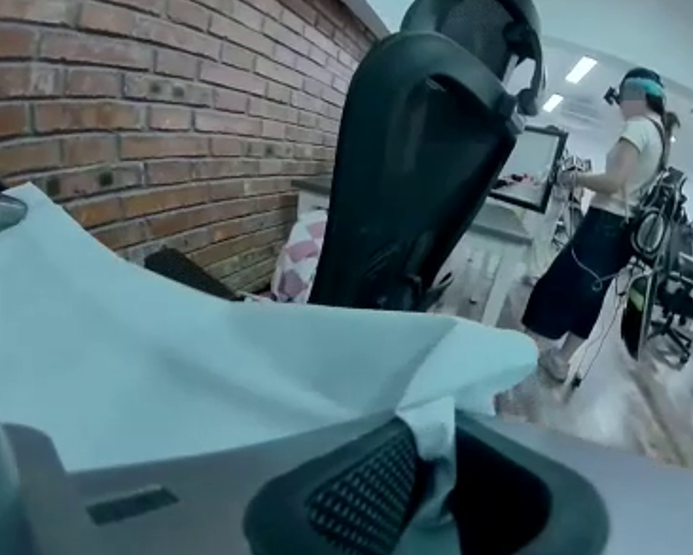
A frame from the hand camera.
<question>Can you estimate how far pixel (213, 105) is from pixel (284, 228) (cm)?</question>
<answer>51.5 cm</answer>
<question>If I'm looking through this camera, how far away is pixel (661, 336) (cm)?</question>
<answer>147.0 cm</answer>
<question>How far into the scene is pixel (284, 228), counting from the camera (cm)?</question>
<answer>110.6 cm</answer>
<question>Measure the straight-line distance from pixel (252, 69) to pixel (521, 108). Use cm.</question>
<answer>73.2 cm</answer>
